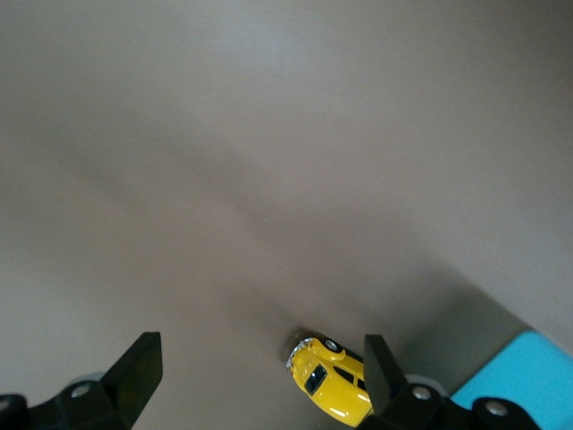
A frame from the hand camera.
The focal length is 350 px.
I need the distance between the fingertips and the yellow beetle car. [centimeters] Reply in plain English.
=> The Euclidean distance from the gripper fingertips to the yellow beetle car is 13.0 cm.
